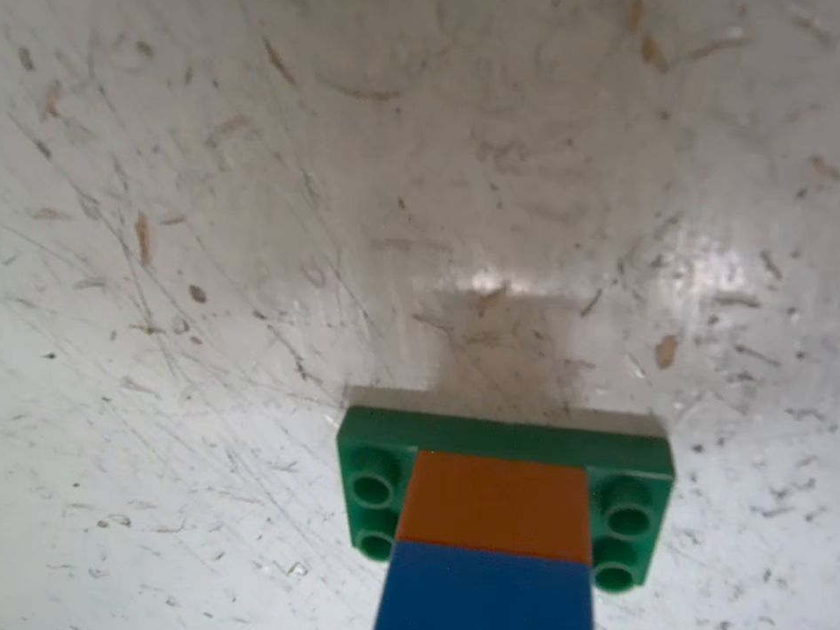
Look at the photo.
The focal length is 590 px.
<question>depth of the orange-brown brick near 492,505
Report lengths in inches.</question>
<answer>Close to 3.9 inches.</answer>
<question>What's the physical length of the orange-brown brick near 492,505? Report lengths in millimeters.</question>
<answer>31 millimeters, roughly.</answer>
